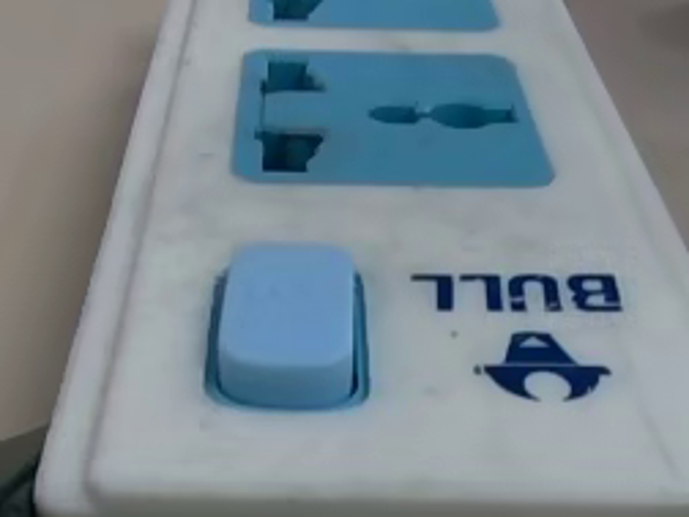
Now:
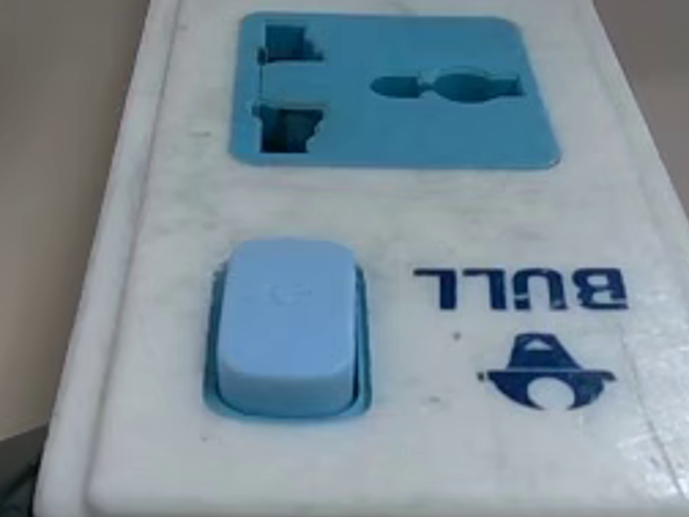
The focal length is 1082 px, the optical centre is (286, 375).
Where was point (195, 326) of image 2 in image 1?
moved
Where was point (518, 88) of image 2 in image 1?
moved
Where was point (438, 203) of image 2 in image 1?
moved
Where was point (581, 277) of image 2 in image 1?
moved
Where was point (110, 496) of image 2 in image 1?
moved
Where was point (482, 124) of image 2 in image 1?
moved
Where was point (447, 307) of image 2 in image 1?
moved
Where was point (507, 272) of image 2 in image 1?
moved
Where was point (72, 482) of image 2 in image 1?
moved
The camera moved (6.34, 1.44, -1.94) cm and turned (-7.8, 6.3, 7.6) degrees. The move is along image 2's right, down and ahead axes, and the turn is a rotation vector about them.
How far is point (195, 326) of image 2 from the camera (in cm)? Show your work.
Match in image 1: it moved, so can't triangulate
Estimated depth ≈ 9.0 cm
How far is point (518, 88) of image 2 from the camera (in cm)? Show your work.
Match in image 1: it moved, so can't triangulate
Estimated depth ≈ 11.9 cm
